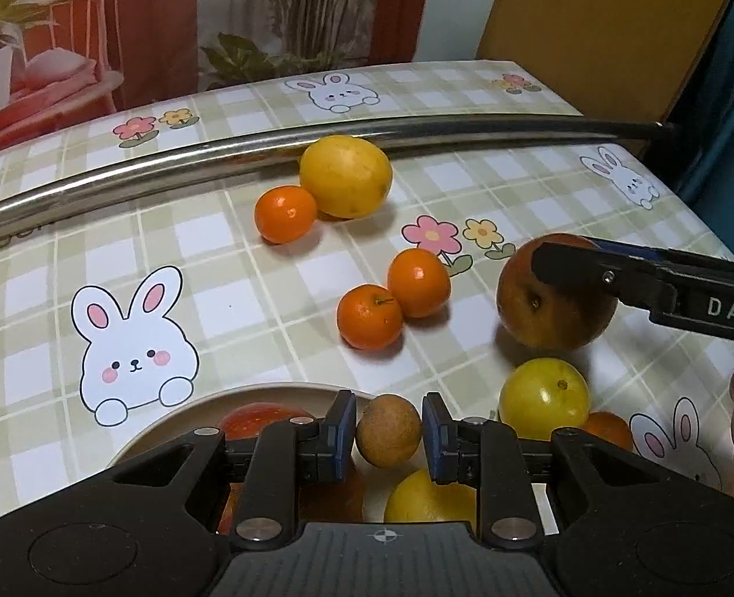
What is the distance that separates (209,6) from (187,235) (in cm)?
45.8

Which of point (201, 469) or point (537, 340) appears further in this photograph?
point (537, 340)

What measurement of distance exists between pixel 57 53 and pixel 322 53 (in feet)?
1.478

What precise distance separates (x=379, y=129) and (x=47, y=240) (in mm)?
289

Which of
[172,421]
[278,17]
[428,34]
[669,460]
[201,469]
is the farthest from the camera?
[428,34]

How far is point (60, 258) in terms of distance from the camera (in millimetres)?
254

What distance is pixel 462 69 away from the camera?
0.549m

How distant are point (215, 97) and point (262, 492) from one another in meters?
0.447

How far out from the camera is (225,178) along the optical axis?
326mm

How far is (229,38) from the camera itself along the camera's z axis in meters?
0.565

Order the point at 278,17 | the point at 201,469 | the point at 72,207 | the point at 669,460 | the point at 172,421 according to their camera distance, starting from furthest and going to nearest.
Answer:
the point at 278,17 > the point at 72,207 > the point at 669,460 > the point at 172,421 > the point at 201,469

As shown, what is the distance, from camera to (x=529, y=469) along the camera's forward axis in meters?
0.099

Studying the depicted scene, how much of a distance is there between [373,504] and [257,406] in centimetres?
7.8

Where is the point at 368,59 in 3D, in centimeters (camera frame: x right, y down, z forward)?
(0.0, -44.8, 72.2)

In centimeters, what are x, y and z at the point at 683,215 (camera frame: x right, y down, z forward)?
(39.2, -10.3, 42.1)

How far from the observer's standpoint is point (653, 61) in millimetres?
490

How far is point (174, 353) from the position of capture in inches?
9.15

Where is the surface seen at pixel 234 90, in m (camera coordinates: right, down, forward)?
(-0.150, -0.232, 0.426)

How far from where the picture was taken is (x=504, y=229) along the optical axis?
343mm

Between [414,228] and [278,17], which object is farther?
[278,17]

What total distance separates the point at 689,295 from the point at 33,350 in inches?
13.57

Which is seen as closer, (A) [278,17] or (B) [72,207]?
(B) [72,207]

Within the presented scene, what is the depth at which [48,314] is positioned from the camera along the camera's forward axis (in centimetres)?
22.8
